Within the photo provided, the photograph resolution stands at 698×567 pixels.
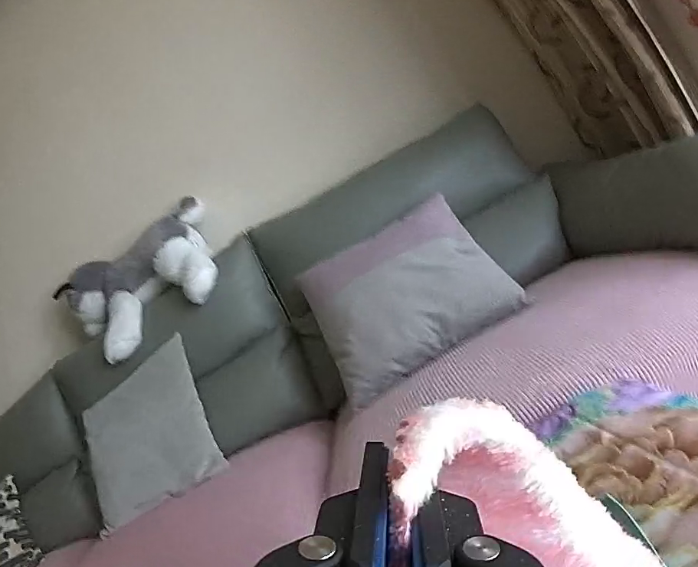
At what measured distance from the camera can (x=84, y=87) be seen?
1473 millimetres

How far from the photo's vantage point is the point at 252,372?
113.6 cm

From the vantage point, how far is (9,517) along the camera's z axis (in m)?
1.069

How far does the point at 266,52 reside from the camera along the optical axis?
1.462m

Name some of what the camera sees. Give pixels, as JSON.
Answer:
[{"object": "pink-and-white fluffy cloth", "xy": [506, 480]}]

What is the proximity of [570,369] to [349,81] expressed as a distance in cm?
121.9

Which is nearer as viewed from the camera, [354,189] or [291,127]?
[354,189]

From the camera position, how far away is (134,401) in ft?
3.562

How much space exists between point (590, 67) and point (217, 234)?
1294 millimetres

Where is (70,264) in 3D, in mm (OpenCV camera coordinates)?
(-979, -88, 1452)

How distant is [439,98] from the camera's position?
145.8 centimetres

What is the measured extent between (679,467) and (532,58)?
1582 millimetres

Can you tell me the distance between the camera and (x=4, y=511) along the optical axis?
107.6 centimetres

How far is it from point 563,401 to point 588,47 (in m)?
0.978

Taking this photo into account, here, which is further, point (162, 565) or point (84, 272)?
point (84, 272)

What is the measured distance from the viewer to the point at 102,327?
1.347 meters

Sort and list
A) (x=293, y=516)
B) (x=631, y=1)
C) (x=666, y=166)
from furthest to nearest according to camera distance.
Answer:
(x=631, y=1) → (x=666, y=166) → (x=293, y=516)

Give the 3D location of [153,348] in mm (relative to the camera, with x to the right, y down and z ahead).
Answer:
(-532, 164, 1193)
